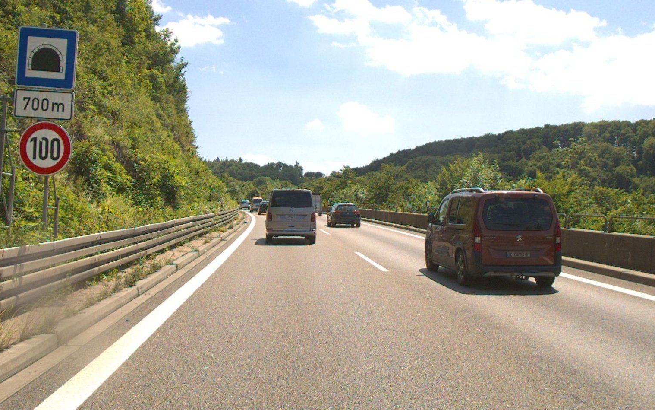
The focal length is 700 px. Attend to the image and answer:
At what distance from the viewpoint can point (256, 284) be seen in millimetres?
12831

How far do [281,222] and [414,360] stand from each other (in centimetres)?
1791

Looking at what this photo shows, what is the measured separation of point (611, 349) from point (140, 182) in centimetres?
2433

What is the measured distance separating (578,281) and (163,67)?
199 feet

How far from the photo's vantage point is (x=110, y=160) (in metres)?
25.6

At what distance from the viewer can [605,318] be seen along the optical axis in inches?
385

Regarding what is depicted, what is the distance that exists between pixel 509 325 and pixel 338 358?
308cm

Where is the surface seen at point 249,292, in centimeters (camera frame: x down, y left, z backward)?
(140, 132, -1169)

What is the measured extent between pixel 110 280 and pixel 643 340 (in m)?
8.15

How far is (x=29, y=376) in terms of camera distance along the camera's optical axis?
6046 mm

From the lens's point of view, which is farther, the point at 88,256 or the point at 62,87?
the point at 88,256

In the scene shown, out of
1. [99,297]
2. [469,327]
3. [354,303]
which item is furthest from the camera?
[354,303]

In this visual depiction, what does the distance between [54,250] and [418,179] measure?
213ft

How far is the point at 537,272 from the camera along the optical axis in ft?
40.1

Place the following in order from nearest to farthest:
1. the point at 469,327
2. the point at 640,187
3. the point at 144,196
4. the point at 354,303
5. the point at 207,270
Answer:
1. the point at 469,327
2. the point at 354,303
3. the point at 207,270
4. the point at 640,187
5. the point at 144,196

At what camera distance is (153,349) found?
7.14 meters

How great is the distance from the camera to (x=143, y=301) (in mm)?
10537

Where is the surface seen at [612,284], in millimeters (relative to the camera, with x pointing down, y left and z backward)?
(1464, -5513, -13675)

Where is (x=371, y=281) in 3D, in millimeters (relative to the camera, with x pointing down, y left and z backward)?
(1429, -861, -13681)

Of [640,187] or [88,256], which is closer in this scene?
[88,256]

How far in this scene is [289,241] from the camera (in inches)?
1047

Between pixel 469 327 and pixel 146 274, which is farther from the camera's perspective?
pixel 146 274

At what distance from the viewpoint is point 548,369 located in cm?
676
